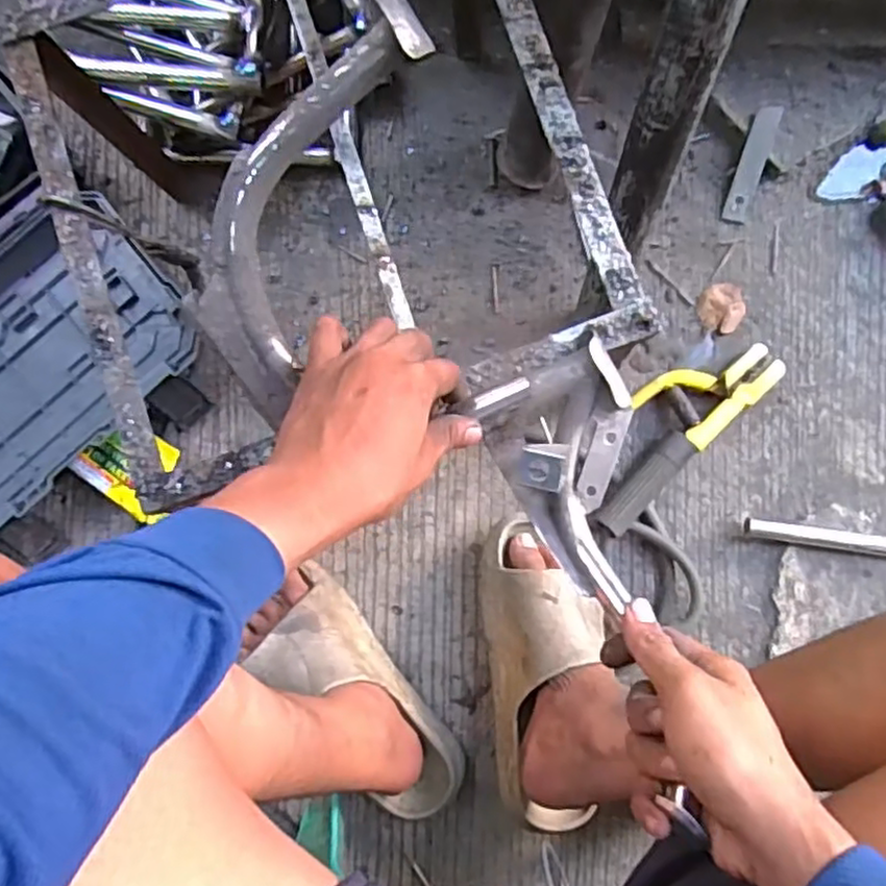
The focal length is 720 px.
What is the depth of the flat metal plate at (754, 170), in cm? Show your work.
Edges: (771, 106), (732, 223)
Real size ≈ 13.2 cm
Apparent size = √((771 − 732)² + (223 − 106)²) = 123 px
Depth = focal length × real size ÷ apparent size = 720 × 13.2 ÷ 123 = 77.3 cm
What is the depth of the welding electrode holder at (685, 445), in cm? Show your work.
Edges: (595, 517), (768, 348)
Real size ≈ 24.9 cm
Apparent size = √((768 − 595)² + (517 − 348)²) = 242 px
Depth = focal length × real size ÷ apparent size = 720 × 24.9 ÷ 242 = 74.1 cm
